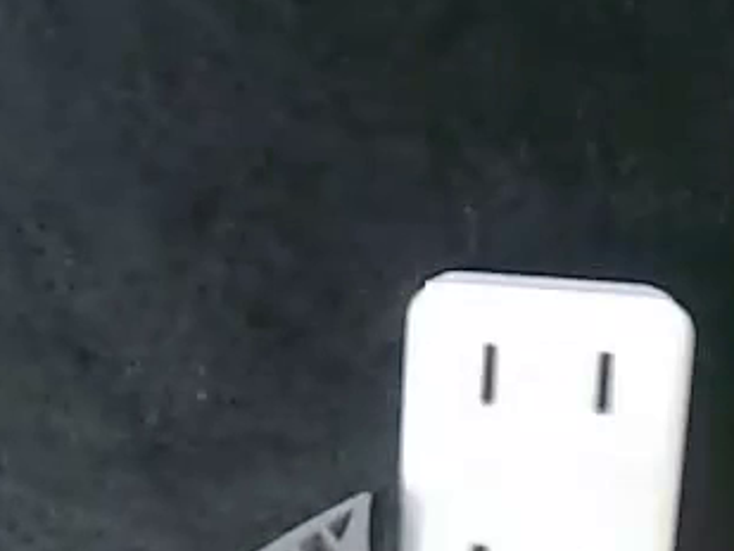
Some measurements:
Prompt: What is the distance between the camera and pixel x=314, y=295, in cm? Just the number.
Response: 14.2

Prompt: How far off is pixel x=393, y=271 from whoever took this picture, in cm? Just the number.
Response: 14.0

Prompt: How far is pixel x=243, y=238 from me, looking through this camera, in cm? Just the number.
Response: 14.3

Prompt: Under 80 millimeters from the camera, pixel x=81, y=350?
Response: No

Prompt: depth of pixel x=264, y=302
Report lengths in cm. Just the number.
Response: 14.4

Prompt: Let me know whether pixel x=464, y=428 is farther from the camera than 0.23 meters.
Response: No

